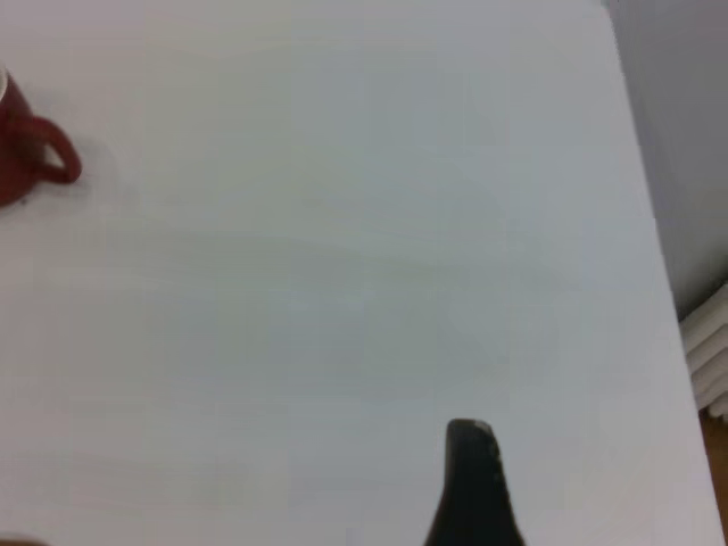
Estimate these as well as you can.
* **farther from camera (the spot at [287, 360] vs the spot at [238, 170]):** the spot at [238, 170]
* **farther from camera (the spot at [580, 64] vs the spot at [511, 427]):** the spot at [580, 64]
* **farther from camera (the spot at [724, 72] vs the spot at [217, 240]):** the spot at [724, 72]
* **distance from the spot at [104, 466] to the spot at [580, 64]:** 55 cm
